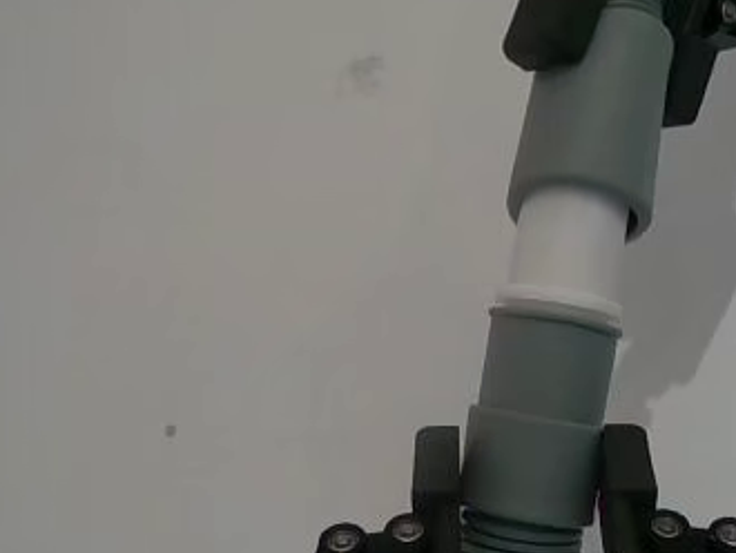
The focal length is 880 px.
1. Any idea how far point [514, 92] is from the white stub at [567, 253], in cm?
18.0 centimeters.
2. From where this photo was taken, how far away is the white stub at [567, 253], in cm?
16.2 centimeters.
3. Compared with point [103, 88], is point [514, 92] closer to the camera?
Yes.
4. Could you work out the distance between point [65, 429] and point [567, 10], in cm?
31.2 centimeters.
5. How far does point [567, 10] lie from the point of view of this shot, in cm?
16.7 centimeters.
